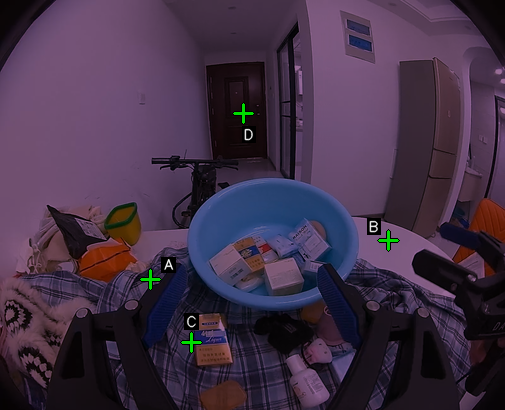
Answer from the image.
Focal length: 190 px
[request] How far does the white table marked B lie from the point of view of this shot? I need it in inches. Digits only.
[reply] 19.0
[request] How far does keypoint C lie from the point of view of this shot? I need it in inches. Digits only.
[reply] 9.9
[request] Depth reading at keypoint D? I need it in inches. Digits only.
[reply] 146.1
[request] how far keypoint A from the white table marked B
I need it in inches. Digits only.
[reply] 24.2
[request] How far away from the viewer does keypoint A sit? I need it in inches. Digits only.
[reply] 9.9
